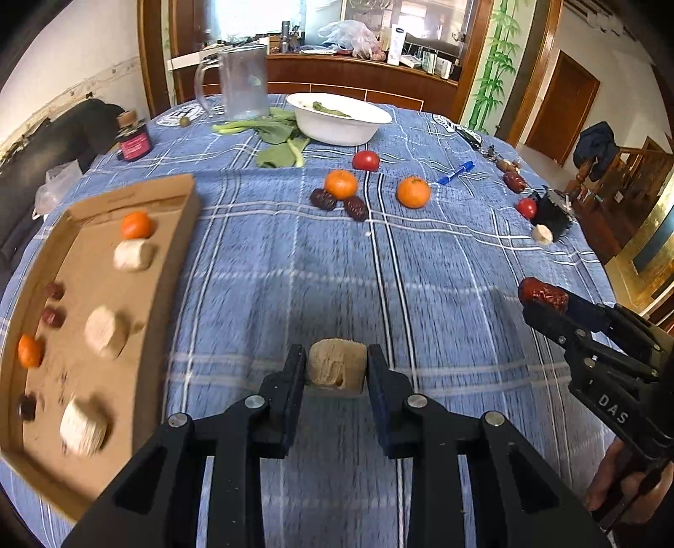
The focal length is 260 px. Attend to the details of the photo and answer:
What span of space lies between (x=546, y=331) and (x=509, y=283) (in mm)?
108

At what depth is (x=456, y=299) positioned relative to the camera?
0.651ft

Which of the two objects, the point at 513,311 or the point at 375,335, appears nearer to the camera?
the point at 375,335

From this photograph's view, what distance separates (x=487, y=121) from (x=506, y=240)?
0.93 metres

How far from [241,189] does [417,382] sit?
0.825 feet

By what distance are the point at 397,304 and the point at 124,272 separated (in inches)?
9.49

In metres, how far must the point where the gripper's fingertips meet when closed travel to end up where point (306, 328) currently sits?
0.05

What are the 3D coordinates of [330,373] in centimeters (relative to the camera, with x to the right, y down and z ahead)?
(-0.2, 3.7, 10.4)

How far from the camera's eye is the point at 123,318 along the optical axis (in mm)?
153

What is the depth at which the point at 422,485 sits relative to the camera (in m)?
0.04

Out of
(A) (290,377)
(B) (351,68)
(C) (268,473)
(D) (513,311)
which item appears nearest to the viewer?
(A) (290,377)

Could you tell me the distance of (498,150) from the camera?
0.43m

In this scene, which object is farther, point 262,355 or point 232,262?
point 232,262

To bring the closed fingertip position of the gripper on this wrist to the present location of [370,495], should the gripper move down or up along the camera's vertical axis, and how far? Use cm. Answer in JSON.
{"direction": "down", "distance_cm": 8.8}

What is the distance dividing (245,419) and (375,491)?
106 mm

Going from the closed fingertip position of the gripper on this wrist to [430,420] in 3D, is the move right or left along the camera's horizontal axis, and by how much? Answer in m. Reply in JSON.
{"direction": "right", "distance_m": 0.029}

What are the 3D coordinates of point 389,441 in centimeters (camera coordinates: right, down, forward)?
(1.6, 4.7, 6.6)

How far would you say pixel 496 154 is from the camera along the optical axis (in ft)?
1.35

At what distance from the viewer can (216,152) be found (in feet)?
0.99

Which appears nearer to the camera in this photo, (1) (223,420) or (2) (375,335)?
(1) (223,420)

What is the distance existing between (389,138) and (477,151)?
199 mm

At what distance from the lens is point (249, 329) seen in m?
0.17

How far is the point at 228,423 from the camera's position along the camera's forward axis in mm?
64

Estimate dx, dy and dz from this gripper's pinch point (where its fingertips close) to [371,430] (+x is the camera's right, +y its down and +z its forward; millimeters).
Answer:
(22, 53, 6)

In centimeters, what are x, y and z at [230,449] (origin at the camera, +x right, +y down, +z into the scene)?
(-2.8, 4.3, 5.3)

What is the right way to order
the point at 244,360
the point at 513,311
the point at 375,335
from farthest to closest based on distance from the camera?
the point at 513,311
the point at 375,335
the point at 244,360

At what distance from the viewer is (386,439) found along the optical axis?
0.07 m
